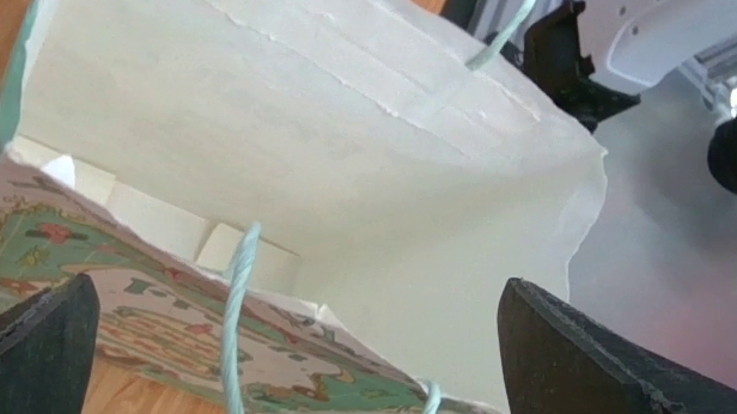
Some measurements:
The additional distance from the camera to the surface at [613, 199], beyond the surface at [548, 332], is 63cm.
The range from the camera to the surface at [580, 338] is 11cm.
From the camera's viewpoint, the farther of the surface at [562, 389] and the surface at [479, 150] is the surface at [479, 150].
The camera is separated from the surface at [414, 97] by 34cm.
